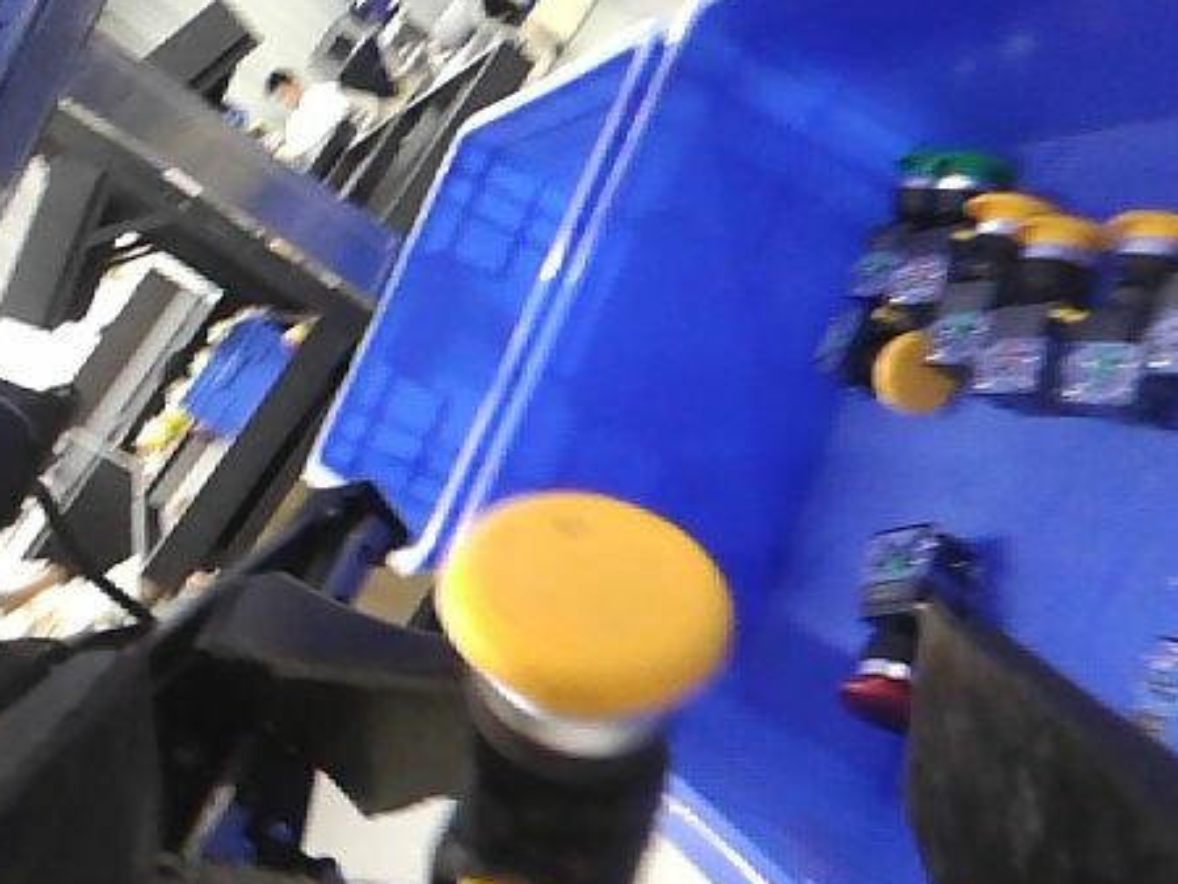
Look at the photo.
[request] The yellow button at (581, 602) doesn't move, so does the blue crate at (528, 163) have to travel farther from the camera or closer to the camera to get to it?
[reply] closer
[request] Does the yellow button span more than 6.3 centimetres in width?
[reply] no
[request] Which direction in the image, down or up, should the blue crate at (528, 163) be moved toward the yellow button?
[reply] down
